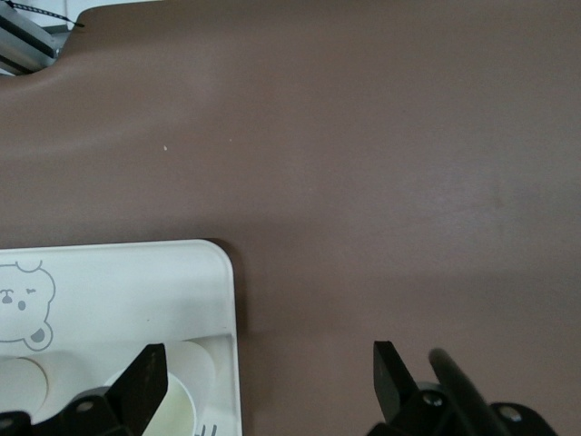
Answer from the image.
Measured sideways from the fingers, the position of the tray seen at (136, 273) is 138 mm to the left.
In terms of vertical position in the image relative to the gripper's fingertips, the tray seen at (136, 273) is further up.
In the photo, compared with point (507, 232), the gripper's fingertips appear lower.
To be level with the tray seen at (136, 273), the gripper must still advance 175 mm.
